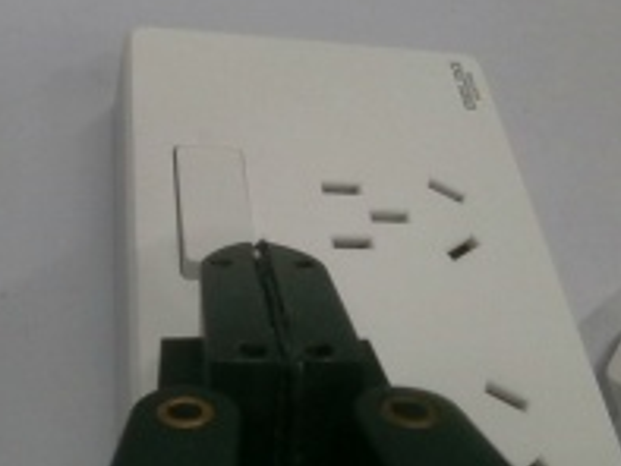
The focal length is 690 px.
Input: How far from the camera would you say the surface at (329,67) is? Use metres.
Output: 0.160 m, roughly.
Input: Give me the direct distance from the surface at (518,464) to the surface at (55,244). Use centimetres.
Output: Looks like 9.9 cm.
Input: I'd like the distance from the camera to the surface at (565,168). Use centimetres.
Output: I'd say 20.3 cm.
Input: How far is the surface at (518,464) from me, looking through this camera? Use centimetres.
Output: 12.1 cm or so.
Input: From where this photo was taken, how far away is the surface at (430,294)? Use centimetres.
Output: That's 13.5 cm.
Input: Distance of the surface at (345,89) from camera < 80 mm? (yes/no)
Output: No
